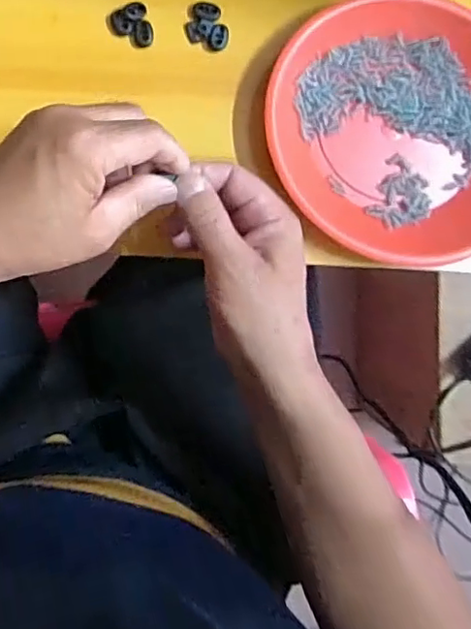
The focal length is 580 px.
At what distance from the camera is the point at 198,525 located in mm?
457

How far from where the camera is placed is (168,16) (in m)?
0.40

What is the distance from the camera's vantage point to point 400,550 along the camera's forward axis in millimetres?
409

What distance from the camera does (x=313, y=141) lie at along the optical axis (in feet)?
1.43

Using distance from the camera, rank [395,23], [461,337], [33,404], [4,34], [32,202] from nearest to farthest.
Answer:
[32,202], [4,34], [395,23], [33,404], [461,337]

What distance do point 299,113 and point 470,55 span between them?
0.437 feet

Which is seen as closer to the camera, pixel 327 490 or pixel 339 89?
pixel 327 490

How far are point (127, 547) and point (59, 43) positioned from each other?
340 millimetres

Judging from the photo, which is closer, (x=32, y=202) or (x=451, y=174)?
(x=32, y=202)

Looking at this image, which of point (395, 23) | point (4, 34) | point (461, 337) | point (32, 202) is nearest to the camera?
point (32, 202)

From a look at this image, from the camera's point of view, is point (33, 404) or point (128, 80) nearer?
point (128, 80)

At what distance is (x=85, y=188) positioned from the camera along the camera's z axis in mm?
275

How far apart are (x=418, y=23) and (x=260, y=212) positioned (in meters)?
0.22

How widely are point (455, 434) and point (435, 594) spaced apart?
1.387ft

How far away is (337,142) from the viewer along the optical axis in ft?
1.44

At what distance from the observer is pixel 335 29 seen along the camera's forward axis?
41.7 centimetres

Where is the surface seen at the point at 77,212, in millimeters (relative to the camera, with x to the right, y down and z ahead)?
(-77, -50, 279)

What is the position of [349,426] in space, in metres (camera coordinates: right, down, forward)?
(0.059, 0.054, 0.382)

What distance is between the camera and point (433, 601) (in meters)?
0.42

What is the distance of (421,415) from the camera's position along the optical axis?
80.0cm

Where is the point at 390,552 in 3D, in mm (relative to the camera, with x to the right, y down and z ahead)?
(79, 121, 405)

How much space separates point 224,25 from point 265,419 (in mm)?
273

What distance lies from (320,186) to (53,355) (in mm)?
281
